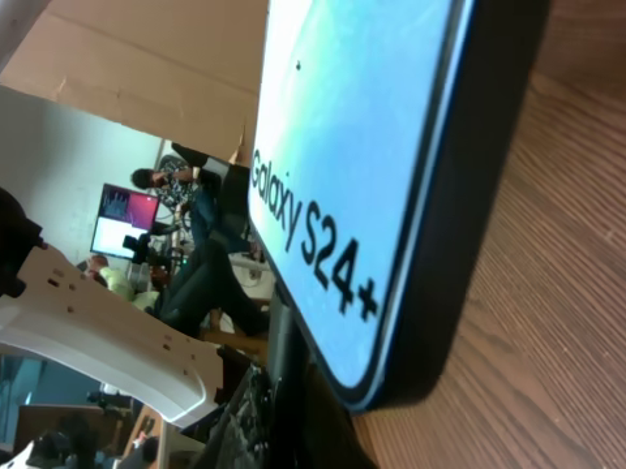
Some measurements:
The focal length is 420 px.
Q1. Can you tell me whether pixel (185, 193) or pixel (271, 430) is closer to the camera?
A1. The nearer one is pixel (271, 430).

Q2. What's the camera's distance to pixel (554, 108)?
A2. 0.32m.

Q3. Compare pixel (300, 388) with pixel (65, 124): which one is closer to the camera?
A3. Pixel (300, 388) is nearer.

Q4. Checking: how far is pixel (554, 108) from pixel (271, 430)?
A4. Roughly 0.34m in a straight line.

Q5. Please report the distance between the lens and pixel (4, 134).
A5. Estimated at 3.43m.

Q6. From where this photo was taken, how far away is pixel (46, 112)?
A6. About 3.48m.

